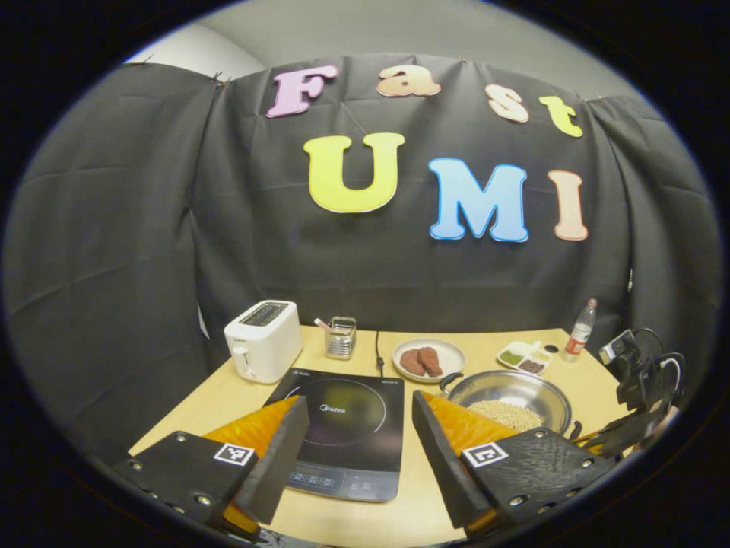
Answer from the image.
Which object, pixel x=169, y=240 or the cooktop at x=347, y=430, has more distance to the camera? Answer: pixel x=169, y=240
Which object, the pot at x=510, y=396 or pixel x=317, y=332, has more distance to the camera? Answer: pixel x=317, y=332
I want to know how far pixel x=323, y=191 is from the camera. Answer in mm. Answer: 787
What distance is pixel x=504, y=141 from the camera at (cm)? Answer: 66.4
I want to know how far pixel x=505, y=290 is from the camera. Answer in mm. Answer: 804
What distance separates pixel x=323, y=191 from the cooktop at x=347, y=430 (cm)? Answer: 79.0
